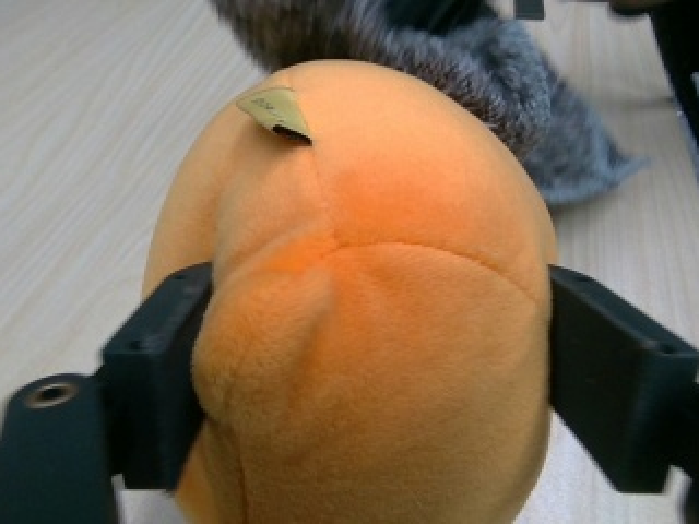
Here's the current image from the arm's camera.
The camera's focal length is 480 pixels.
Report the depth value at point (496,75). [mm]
133 mm
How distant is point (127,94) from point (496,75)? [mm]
270 mm
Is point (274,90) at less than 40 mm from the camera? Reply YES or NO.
NO
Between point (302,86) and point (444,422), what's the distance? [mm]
63 mm
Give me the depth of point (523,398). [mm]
79 mm
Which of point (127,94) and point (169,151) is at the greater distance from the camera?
point (127,94)
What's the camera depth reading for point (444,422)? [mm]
70 mm
